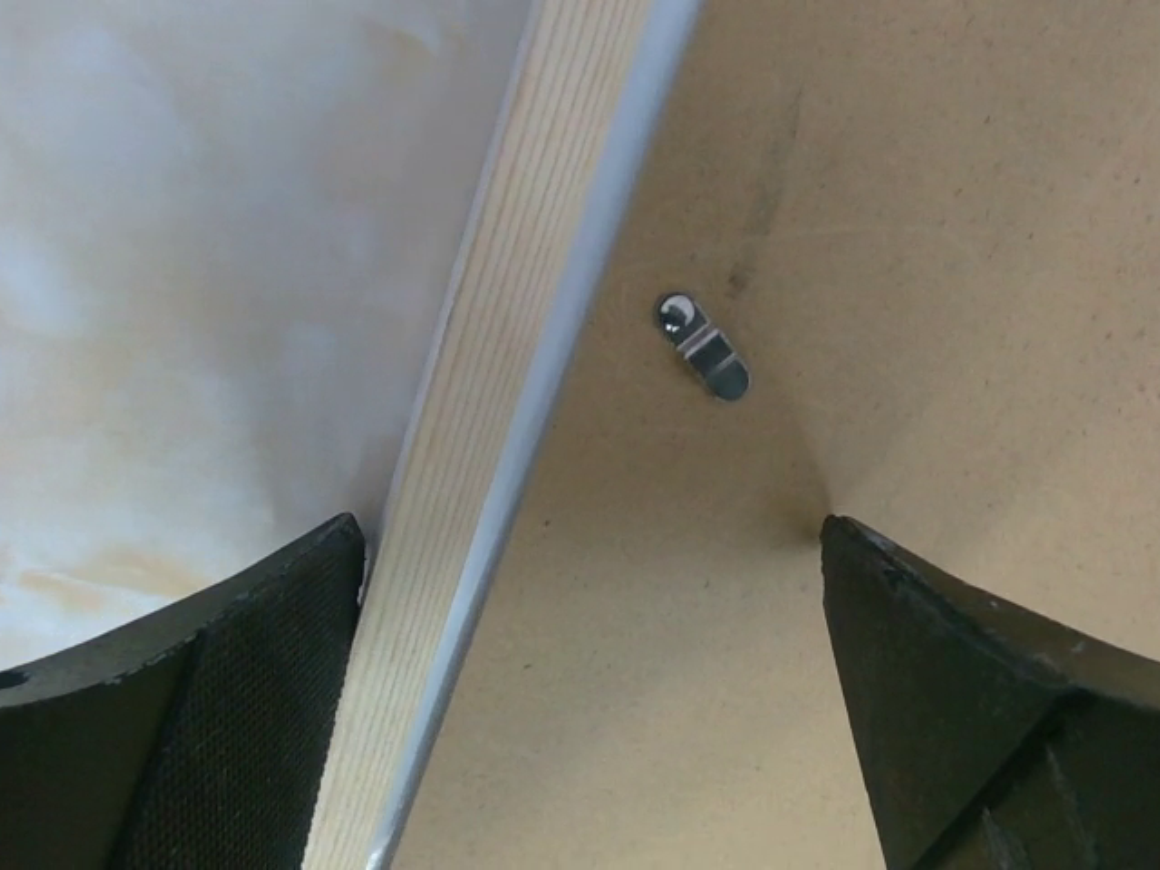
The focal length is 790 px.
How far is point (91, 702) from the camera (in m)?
0.068
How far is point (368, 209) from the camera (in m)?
0.130
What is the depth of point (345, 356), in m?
0.138
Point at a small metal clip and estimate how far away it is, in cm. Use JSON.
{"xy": [702, 345], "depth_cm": 14.4}
